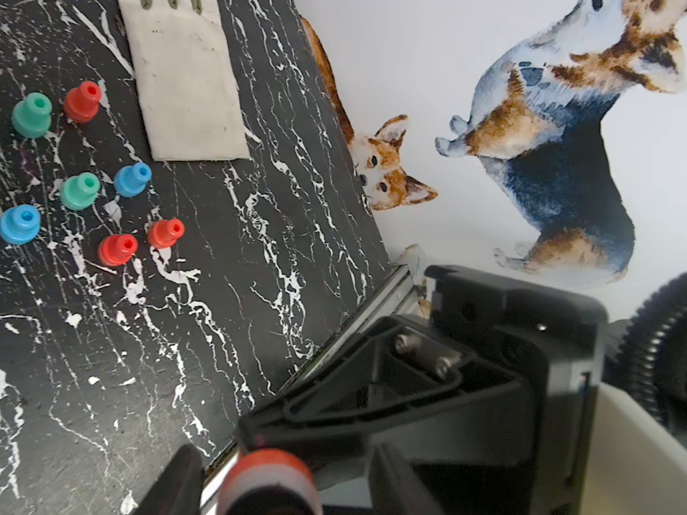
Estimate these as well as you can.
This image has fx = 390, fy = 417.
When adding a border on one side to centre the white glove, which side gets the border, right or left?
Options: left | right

left

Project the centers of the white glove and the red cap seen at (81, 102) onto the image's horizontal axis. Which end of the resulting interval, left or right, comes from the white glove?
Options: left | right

right

